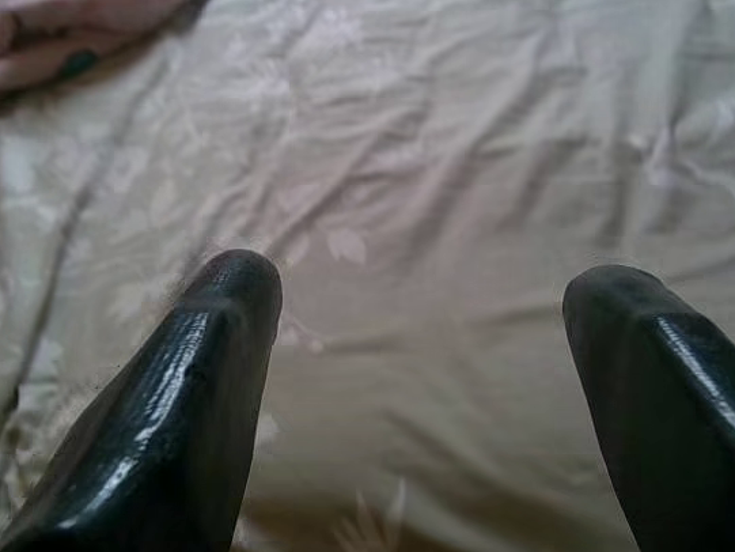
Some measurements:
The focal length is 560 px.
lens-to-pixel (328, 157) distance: 0.490 m
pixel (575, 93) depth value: 0.467 m
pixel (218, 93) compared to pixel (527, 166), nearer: pixel (527, 166)
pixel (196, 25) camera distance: 0.668 m
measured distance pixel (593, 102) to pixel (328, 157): 0.236 m
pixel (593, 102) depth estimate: 0.455 m
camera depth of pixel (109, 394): 0.064 m
